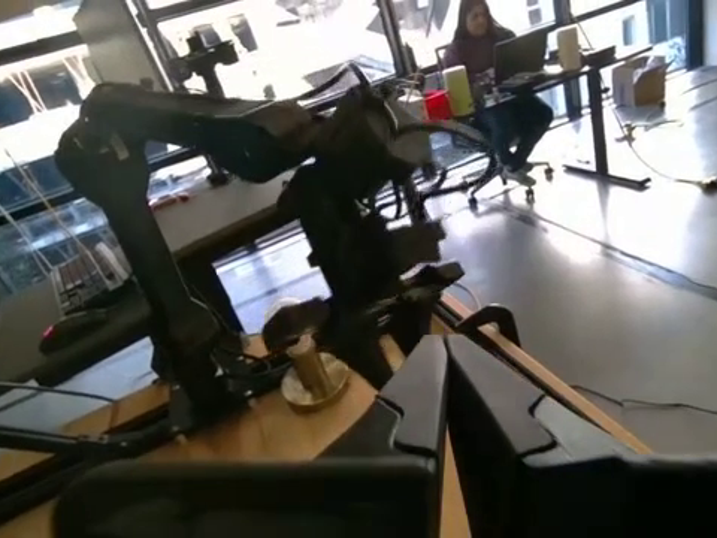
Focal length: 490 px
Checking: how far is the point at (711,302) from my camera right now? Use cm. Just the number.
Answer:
175.5
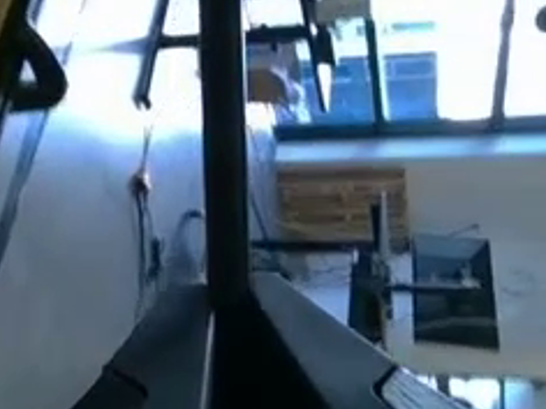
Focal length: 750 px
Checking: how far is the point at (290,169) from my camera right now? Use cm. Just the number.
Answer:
574.7
